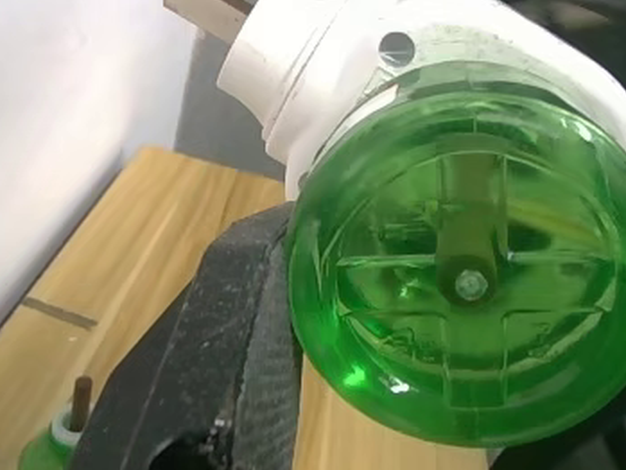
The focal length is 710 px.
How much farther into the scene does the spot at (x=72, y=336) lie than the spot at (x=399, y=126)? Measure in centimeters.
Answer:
34.9
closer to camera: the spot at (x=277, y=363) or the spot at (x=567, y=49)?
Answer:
spot at (x=277, y=363)
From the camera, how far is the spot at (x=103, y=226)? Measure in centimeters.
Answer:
51.8
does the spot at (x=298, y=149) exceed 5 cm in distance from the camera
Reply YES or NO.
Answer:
YES.
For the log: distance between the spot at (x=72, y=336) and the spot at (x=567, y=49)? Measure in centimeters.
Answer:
37.4
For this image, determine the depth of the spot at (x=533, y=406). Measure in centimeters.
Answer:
8.2
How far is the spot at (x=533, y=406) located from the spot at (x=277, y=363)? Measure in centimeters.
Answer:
3.0
